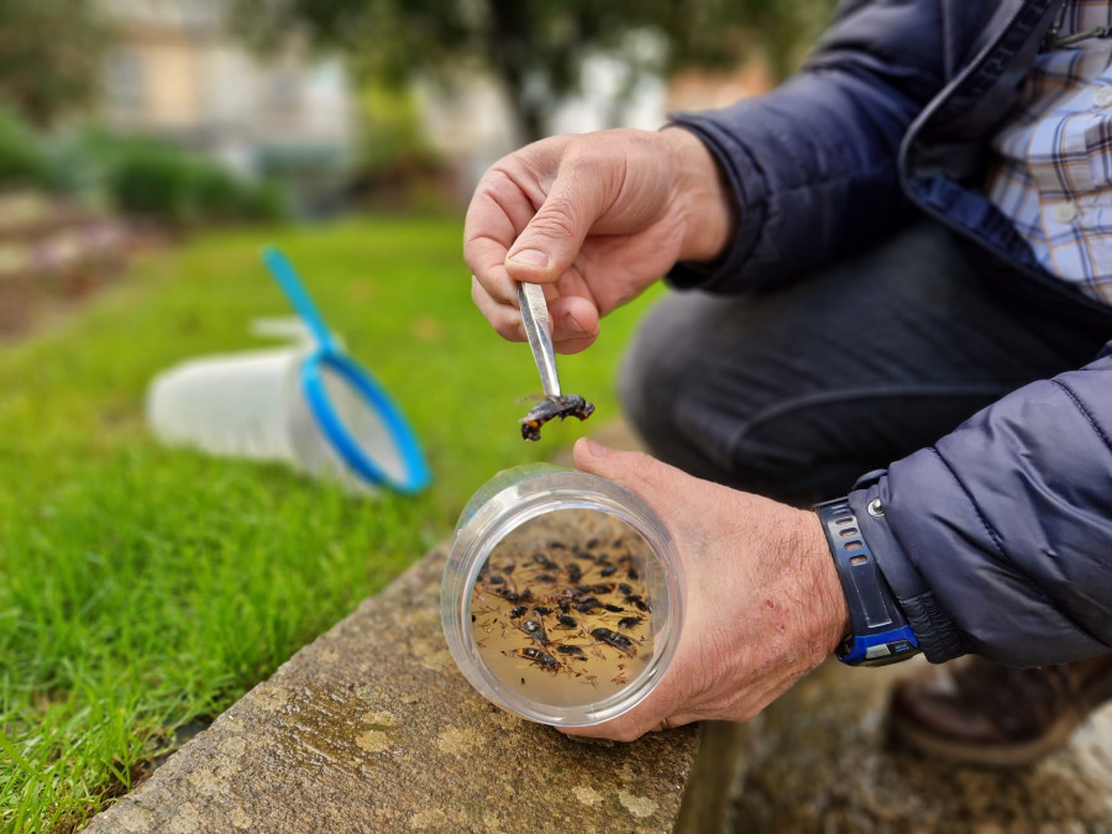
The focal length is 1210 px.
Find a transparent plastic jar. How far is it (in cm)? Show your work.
Pixel: (561, 597)
Opposite edges: (522, 466), (601, 720)
Size in pixels = sqrt((601 - 522)**2 + (720 - 466)**2) = 266 px
True size ~ 10.4 cm
Distance from the camera = focal length * true size / size in pixels = 1210 * 10.4 / 266 = 47.3 cm
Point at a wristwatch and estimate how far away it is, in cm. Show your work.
Pixel: (864, 594)
Opposite edges: (833, 501), (887, 664)
Size in pixels = sqrt((887 - 833)**2 + (664 - 501)**2) = 172 px
True size ~ 6.8 cm
Distance from the camera = focal length * true size / size in pixels = 1210 * 6.8 / 172 = 47.8 cm
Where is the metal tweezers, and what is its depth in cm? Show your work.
Pixel: (539, 334)
Opposite edges: (528, 283), (554, 395)
Size in pixels = sqrt((554 - 528)**2 + (395 - 283)**2) = 115 px
True size ~ 4.6 cm
Distance from the camera = focal length * true size / size in pixels = 1210 * 4.6 / 115 = 48.4 cm
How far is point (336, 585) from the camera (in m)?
0.624
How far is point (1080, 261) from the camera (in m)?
0.562
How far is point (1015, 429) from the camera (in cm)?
46.2
